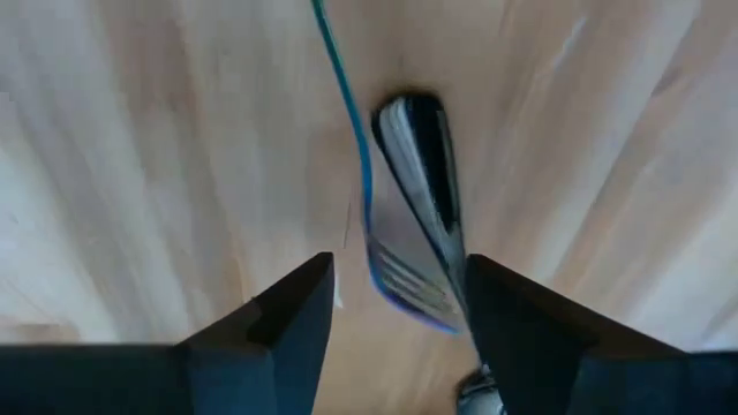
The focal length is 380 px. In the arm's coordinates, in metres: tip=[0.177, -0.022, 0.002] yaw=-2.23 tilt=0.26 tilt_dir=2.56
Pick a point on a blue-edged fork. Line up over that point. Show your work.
Blue-edged fork: pixel (397, 271)
Going straight down, the gripper lands at: (398, 235)
Offset right in the picture ≈ 0.001 m
Offset up in the picture ≈ -0.016 m
Picture right, in the arm's axes = (cos(yaw), sin(yaw)) = (cos(-2.23), sin(-2.23)) = (-0.612, -0.790)
Picture up, in the arm's axes = (-sin(yaw), cos(yaw)) = (0.790, -0.612)
Move = offset right × picture right + offset up × picture up = 0.001 × (-0.612, -0.790) + (-0.016) × (0.790, -0.612) = (-0.013, 0.009) m
New position = tip + move = (0.177, -0.022) + (-0.013, 0.009) = (0.164, -0.013) m
Distance to move = √((-0.013)² + 0.009²) = 0.016 m
Lined up before moving (within 0.02 m)? 0.016 < 0.02, so yes
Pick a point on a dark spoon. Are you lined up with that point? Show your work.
Dark spoon: pixel (421, 145)
Going straight down, the gripper lands at: (398, 235)
Offset right in the picture ≈ 0.004 m
Offset up in the picture ≈ 0.035 m
Picture right, in the arm's axes = (cos(yaw), sin(yaw)) = (cos(-2.23), sin(-2.23)) = (-0.612, -0.790)
Picture up, in the arm's axes = (-sin(yaw), cos(yaw)) = (0.790, -0.612)
Move = offset right × picture right + offset up × picture up = 0.004 × (-0.612, -0.790) + 0.035 × (0.790, -0.612) = (0.025, -0.025) m
New position = tip + move = (0.177, -0.022) + (0.025, -0.025) = (0.202, -0.047) m
Distance to move = √(0.025² + (-0.025)²) = 0.035 m
Lined up (within 0.02 m)? 0.035 ≥ 0.02, so no
